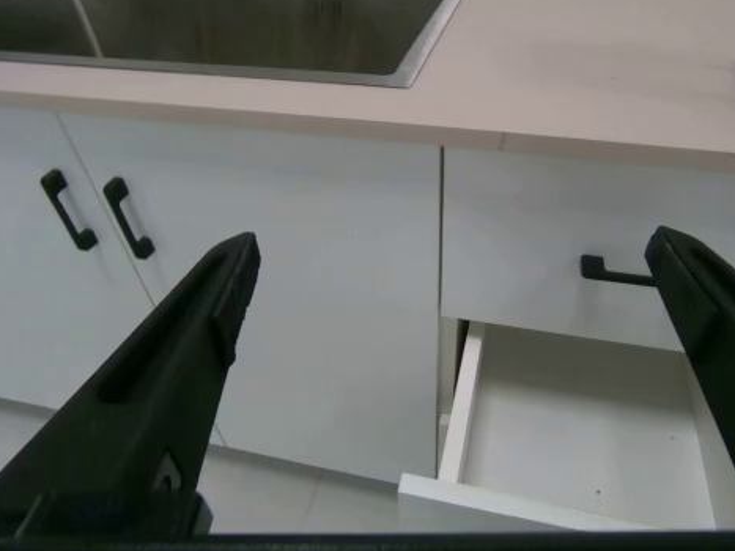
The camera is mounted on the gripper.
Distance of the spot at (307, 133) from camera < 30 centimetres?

no

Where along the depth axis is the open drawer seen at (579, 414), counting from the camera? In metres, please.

I'd estimate 0.665 metres.

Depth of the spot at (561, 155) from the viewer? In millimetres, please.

That's 396 millimetres.

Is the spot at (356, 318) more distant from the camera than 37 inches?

no

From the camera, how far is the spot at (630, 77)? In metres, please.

About 0.469 metres from the camera.

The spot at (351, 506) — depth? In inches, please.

Approximately 36.3 inches.

